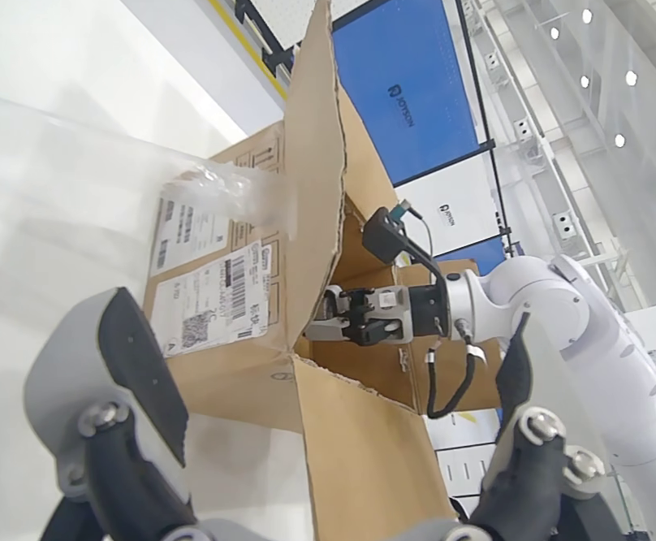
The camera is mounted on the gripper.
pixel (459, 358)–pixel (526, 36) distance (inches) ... 303.4
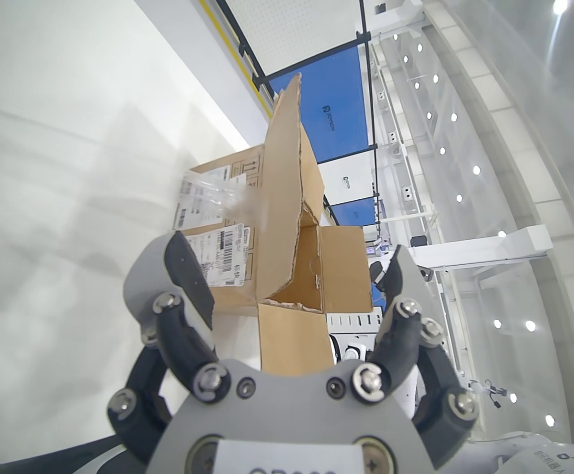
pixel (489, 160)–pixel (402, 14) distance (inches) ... 149.9
